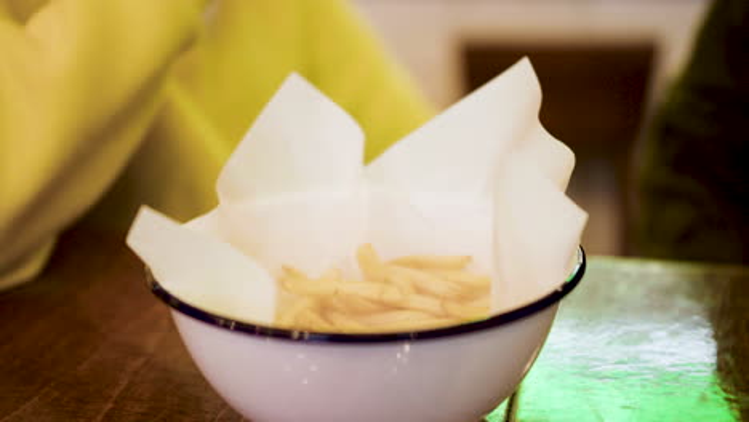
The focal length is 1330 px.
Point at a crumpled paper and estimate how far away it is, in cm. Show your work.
Location: (378, 200)
Edges: (128, 235), (570, 171)
Size in the image = sqrt((570 - 128)^2 + (235 - 171)^2) = 447 px
True size ≈ 18.5 cm
Depth = focal length * true size / size in the image = 1330 * 18.5 / 447 = 55.0 cm
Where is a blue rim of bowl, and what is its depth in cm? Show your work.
Location: (373, 336)
Edges: (159, 298), (581, 278)
Size in the image = sqrt((581 - 159)^2 + (298 - 278)^2) = 422 px
True size ≈ 14.6 cm
Depth = focal length * true size / size in the image = 1330 * 14.6 / 422 = 46.0 cm
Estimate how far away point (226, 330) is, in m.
0.453
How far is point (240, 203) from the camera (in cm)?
54.0
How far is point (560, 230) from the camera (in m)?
0.482
